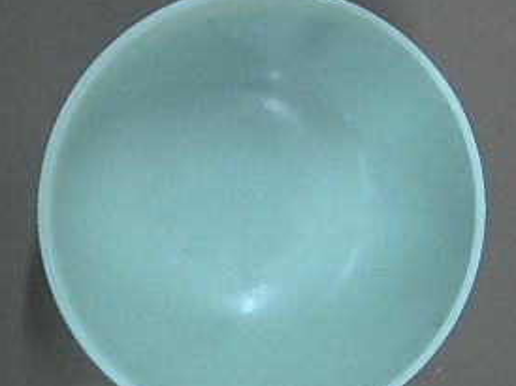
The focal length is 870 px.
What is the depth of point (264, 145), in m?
0.313
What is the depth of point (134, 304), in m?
0.295
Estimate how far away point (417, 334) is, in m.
0.270
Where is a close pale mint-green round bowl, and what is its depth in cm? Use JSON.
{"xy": [262, 198], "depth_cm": 31.3}
